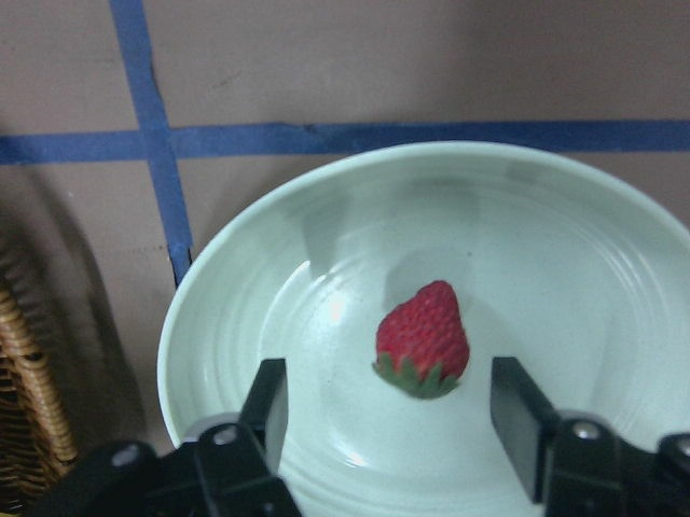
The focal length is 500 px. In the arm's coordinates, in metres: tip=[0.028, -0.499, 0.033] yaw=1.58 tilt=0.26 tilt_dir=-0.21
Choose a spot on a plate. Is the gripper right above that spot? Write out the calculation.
Plate: pixel (566, 266)
Spot straight below the gripper: (390, 352)
Gap right in the image ~ 0.056 m
Gap up in the image ~ 0.029 m
Image right, in the arm's axes = (cos(yaw), sin(yaw)) = (cos(1.58), sin(1.58)) = (-0.009, 1.000)
Image up, in the arm's axes = (-sin(yaw), cos(yaw)) = (-1.000, -0.009)
Move = gap right * image right + gap up * image up = 0.056 * (-0.009, 1.000) + 0.029 * (-1.000, -0.009) = (-0.030, 0.056) m
New position = tip + move = (0.028, -0.499) + (-0.030, 0.056) = (-0.002, -0.443) m
Distance to move = sqrt((-0.030)**2 + 0.056**2) = 0.064 m
Lined up (within 0.02 m)? 0.064 >= 0.02, so no
